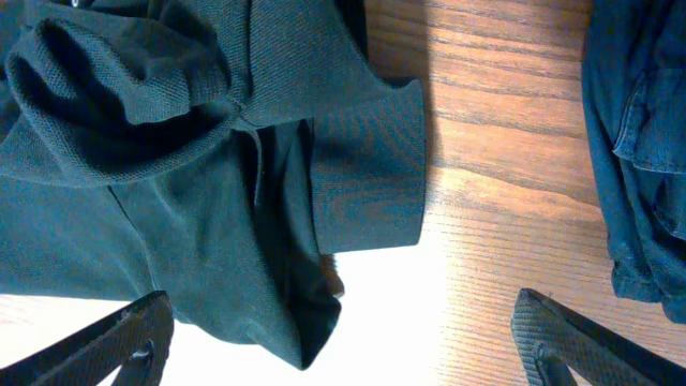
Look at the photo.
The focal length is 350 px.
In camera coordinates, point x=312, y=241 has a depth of 19 centimetres.
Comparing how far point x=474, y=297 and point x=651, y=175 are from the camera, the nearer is point x=651, y=175.
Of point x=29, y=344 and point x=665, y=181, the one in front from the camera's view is point x=665, y=181.
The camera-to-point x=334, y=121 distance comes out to 18 centimetres.
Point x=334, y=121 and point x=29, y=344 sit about 34 centimetres from each other.
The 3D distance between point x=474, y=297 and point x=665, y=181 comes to 11 centimetres.
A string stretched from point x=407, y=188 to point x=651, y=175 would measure 11 centimetres.
